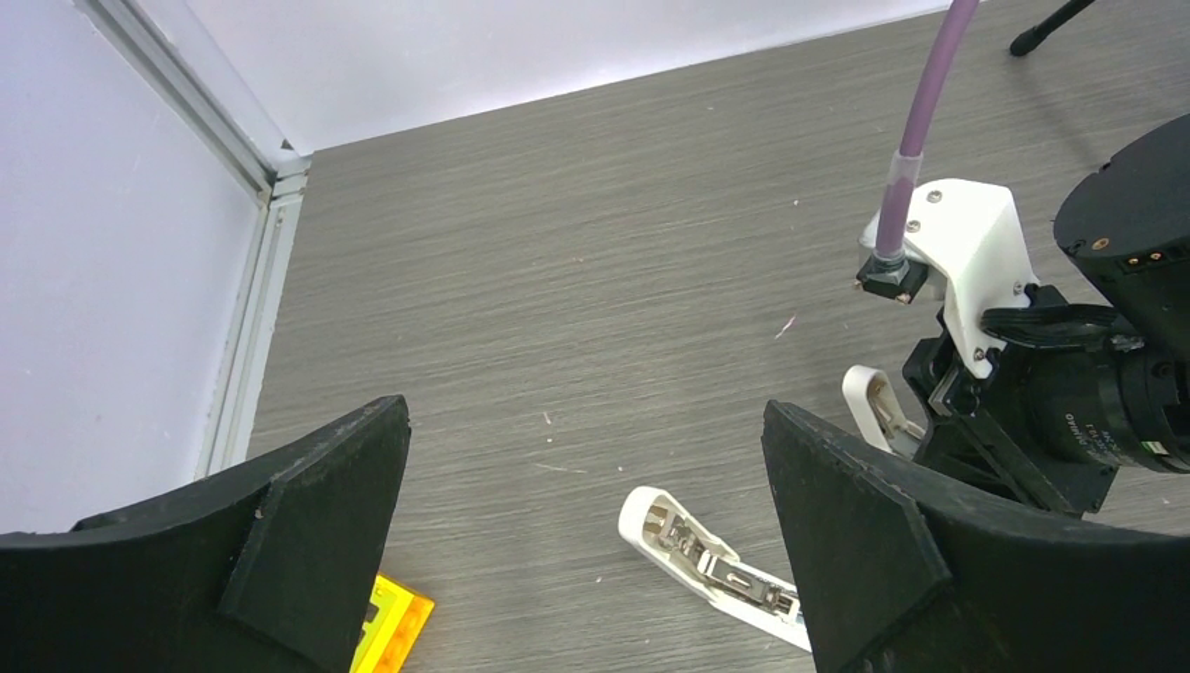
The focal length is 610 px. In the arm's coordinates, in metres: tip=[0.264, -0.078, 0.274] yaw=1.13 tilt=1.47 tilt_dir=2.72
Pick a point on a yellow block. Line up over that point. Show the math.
Yellow block: at (399, 613)
Going straight down, the gripper lands at: (661, 610)
Error right in the picture ≈ -0.153 m
Error up in the picture ≈ -0.002 m
Picture right, in the arm's axes = (cos(yaw), sin(yaw)) = (cos(1.13), sin(1.13)) = (0.427, 0.904)
Picture up, in the arm's axes = (-sin(yaw), cos(yaw)) = (-0.904, 0.427)
Move = error right · picture right + error up · picture up = -0.153 · (0.427, 0.904) + (-0.002) · (-0.904, 0.427) = (-0.064, -0.139) m
Goal = tip + move = (0.264, -0.078) + (-0.064, -0.139) = (0.200, -0.217) m
Distance to move = √((-0.064)² + (-0.139)²) = 0.153 m
Lined up before moving (within 0.02 m)? 0.153 ≥ 0.02, so no
